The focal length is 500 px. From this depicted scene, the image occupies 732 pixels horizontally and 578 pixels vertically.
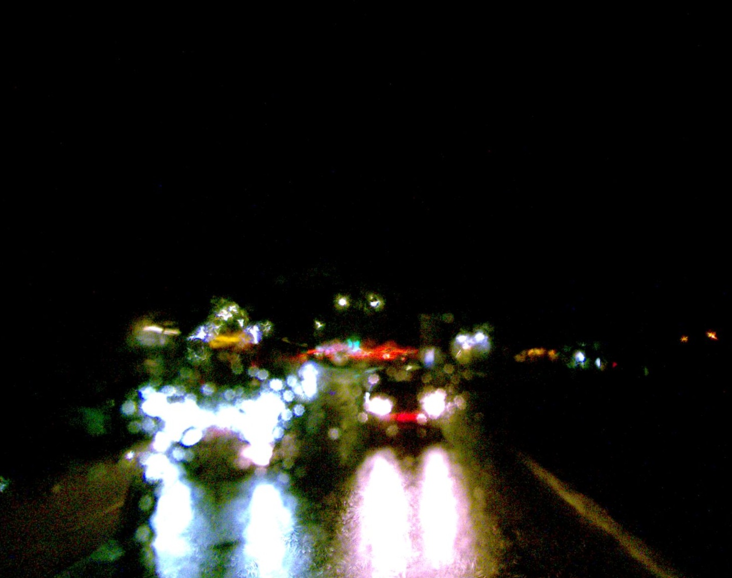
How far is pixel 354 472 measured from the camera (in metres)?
7.43

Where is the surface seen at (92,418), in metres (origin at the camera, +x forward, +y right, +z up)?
(4.24, -2.24, -1.07)

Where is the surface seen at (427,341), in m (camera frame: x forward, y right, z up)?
(41.40, 5.23, -4.21)

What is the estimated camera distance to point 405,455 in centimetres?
1003

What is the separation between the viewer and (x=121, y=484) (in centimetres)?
407

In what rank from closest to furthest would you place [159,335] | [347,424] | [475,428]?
[475,428] → [347,424] → [159,335]

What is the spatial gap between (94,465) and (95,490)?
0.19m

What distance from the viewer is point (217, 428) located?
8209 mm

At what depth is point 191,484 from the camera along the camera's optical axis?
7794mm

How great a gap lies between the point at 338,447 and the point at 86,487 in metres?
6.59

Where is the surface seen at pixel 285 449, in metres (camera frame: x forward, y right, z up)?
(9.38, -1.53, -3.04)

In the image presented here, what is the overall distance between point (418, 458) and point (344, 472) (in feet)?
8.28

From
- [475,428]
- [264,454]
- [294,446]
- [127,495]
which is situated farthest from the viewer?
[475,428]

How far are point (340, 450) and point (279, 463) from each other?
1355 millimetres

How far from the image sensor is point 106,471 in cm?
395

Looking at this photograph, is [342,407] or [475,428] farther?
[342,407]

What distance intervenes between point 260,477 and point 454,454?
10.9ft

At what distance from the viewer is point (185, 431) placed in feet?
26.6

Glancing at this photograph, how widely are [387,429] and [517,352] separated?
65.7 meters

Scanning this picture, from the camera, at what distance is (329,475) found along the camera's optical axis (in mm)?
7348

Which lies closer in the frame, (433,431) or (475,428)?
(433,431)

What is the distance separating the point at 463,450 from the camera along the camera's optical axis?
8654mm

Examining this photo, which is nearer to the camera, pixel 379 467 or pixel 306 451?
pixel 379 467
